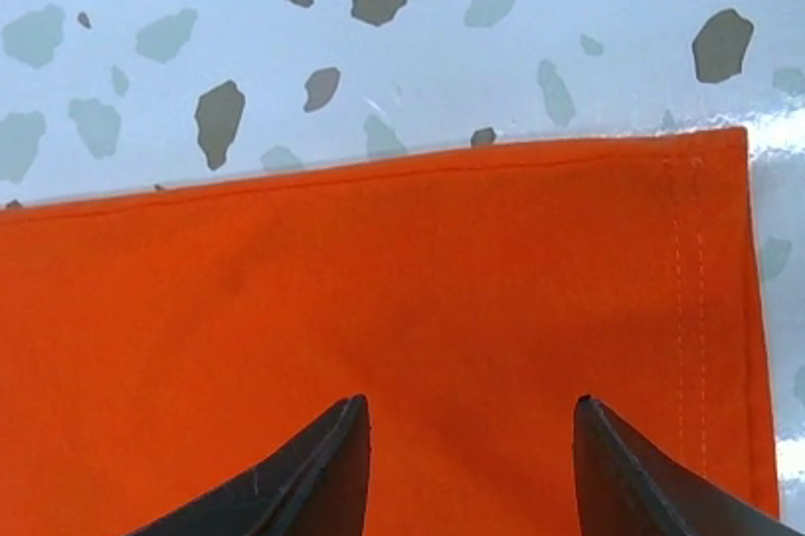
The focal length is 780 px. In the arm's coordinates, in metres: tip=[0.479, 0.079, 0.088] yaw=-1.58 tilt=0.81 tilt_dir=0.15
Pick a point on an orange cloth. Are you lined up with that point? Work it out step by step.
Orange cloth: at (50, 372)
Where the gripper would land if it went straight down: (513, 369)
Gap right in the image ~ -0.145 m
Gap up in the image ~ -0.004 m
Image right, in the arm's axes = (cos(yaw), sin(yaw)) = (cos(-1.58), sin(-1.58)) = (-0.009, -1.000)
Image up, in the arm's axes = (-sin(yaw), cos(yaw)) = (1.000, -0.009)
Move = gap right * image right + gap up * image up = -0.145 * (-0.009, -1.000) + (-0.004) * (1.000, -0.009) = (-0.003, 0.145) m
Goal = tip + move = (0.479, 0.079) + (-0.003, 0.145) = (0.476, 0.224) m
Length of the move = sqrt((-0.003)**2 + 0.145**2) = 0.145 m
Lined up (within 0.02 m)? 0.145 >= 0.02, so no
